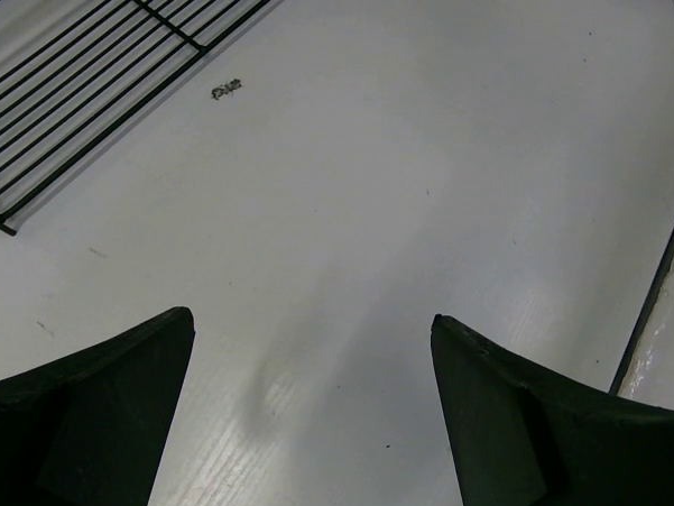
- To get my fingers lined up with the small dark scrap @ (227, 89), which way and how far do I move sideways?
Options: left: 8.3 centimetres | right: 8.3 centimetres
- left: 8.3 centimetres
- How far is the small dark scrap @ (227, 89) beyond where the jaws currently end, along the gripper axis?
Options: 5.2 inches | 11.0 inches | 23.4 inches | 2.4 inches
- 11.0 inches
